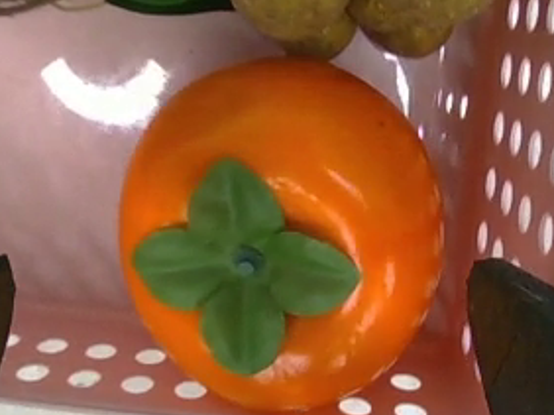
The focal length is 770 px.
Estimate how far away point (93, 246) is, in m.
0.237
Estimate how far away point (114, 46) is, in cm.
22.5
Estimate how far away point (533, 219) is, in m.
0.165
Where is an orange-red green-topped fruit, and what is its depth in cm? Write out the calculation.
Location: (285, 229)
Opposite edges: (281, 59), (281, 410)
Size in the image = 410 − 59 = 351 px
Actual size ≈ 8.3 cm
Depth = focal length × actual size ÷ size in the image = 770 × 8.3 ÷ 351 = 18.2 cm
